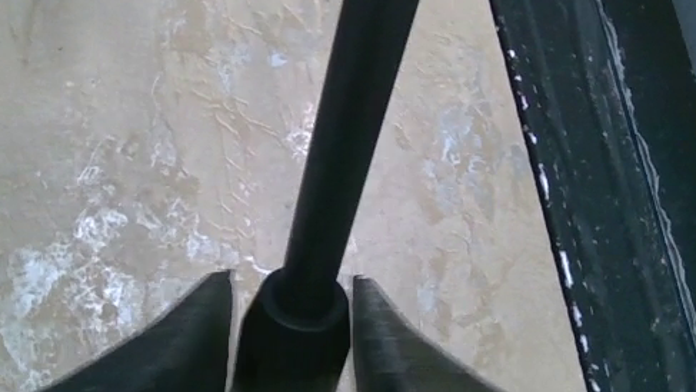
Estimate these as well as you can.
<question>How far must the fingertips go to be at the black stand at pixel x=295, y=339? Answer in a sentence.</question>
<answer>The straight-line distance between the gripper tips and the black stand at pixel x=295, y=339 is 0.033 m.</answer>
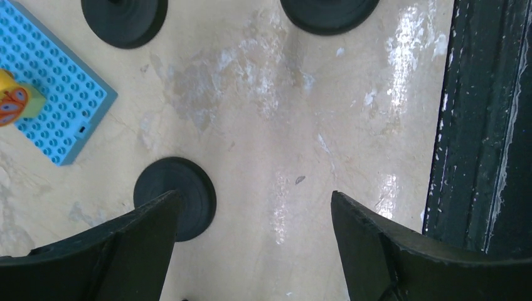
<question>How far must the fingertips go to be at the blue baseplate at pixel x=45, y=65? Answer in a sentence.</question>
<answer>The straight-line distance between the gripper tips and the blue baseplate at pixel x=45, y=65 is 0.365 m.</answer>
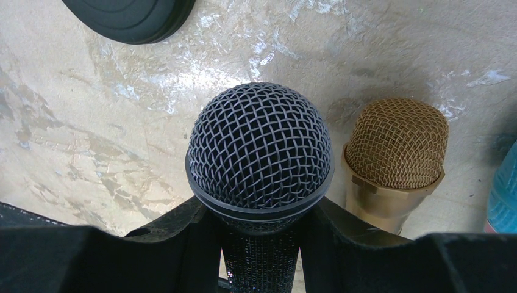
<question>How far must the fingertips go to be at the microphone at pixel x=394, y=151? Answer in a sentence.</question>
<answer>The straight-line distance between the gripper tips and the microphone at pixel x=394, y=151 is 0.072 m.</answer>
